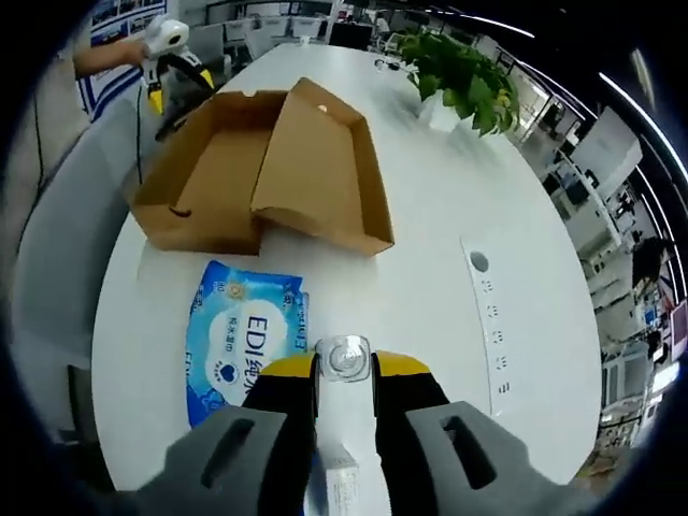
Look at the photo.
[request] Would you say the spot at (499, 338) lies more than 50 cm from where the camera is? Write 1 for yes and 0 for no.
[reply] 0
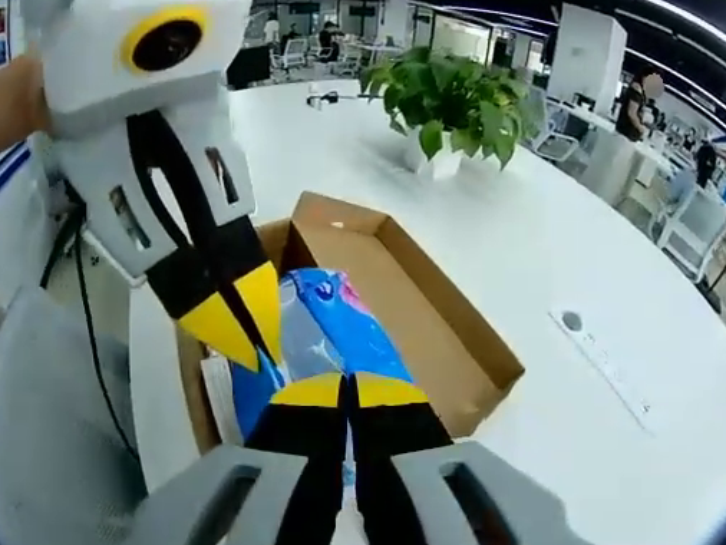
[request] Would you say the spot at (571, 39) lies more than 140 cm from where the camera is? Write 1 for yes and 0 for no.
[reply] 1
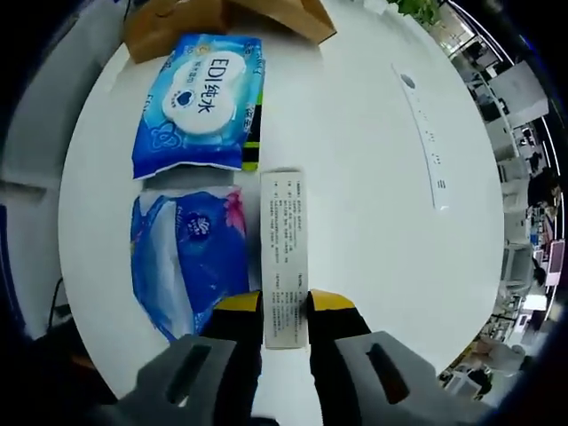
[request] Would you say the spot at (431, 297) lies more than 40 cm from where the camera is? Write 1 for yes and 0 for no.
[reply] 0
